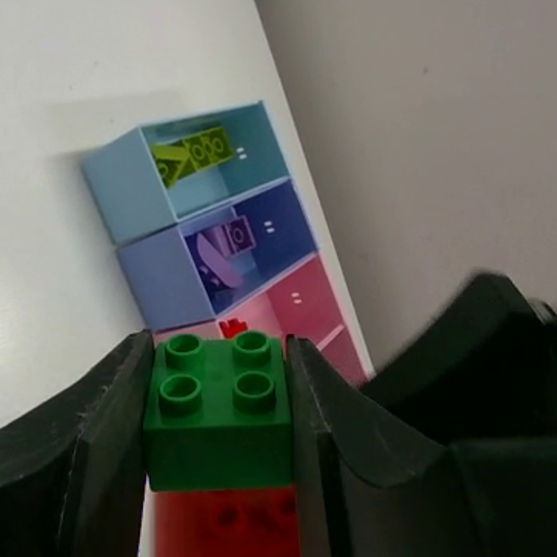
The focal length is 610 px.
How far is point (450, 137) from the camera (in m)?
0.689
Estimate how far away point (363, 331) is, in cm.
80.9
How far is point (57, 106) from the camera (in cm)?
46.1
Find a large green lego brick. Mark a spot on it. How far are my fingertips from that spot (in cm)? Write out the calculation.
Where the fingertips would meet: pixel (220, 348), depth ≈ 14.9 cm
Large green lego brick: pixel (219, 422), depth ≈ 12.0 cm
Forward = object depth − fingertip depth = 12.0 − 14.9 = -2.9 cm
Right of the fingertips ≈ 0.1 cm
Down from the fingertips ≈ 1.1 cm
Straight-line distance = √(forward² + right² + down²) = √((-2.9)² + 0.1² + 1.1²) = 3.1 cm
